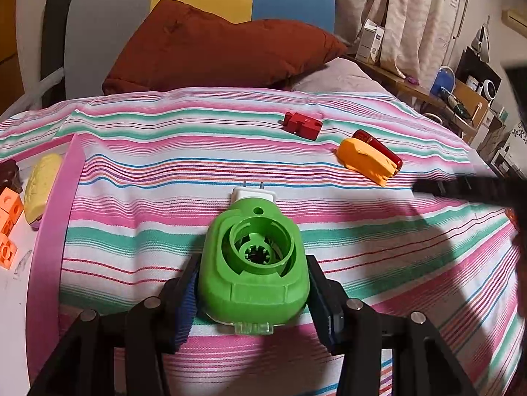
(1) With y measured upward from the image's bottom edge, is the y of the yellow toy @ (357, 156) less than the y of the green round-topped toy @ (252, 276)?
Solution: no
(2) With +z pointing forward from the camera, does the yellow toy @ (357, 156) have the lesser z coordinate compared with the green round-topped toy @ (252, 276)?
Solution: no
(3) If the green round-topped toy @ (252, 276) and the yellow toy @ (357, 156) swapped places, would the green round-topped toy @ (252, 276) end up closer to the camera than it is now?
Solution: no
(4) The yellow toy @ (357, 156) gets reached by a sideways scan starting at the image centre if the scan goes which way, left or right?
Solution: right
